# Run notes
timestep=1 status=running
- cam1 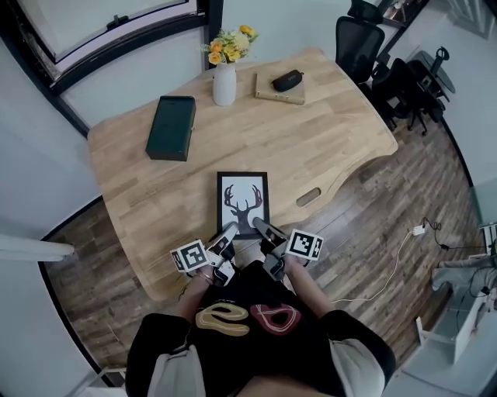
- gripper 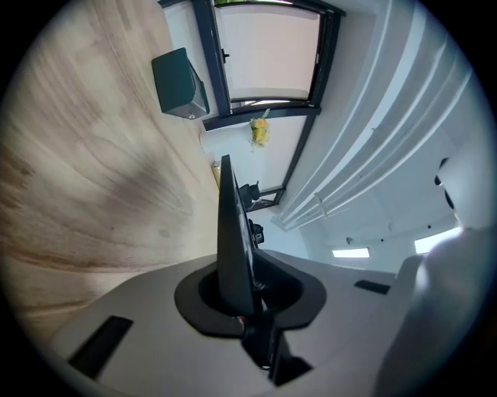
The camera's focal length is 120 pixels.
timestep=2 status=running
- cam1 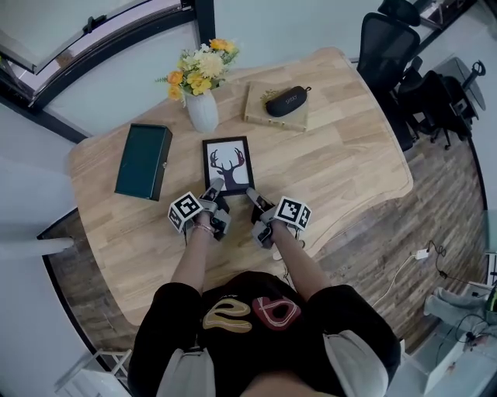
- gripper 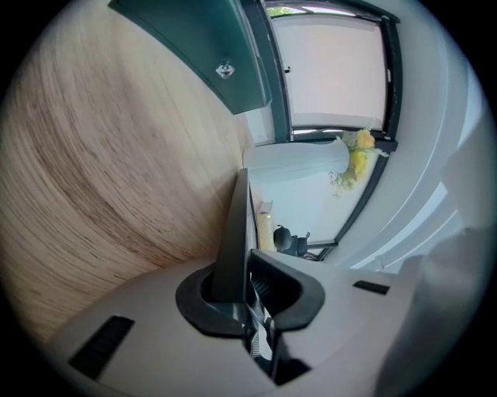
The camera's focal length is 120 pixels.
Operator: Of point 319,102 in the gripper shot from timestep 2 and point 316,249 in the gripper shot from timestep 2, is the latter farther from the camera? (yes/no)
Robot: yes
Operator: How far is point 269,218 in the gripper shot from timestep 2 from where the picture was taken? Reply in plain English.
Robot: 0.337 m from the camera.
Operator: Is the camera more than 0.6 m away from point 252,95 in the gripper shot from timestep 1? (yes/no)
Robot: yes
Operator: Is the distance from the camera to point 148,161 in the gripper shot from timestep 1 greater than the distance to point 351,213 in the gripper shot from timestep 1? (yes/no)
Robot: no
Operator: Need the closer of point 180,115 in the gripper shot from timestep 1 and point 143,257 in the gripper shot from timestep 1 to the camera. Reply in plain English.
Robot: The nearer one is point 143,257 in the gripper shot from timestep 1.
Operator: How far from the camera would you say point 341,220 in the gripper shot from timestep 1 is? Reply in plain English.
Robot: It's roughly 2.468 m from the lens.
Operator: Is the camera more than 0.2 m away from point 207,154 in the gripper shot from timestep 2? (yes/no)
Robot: no
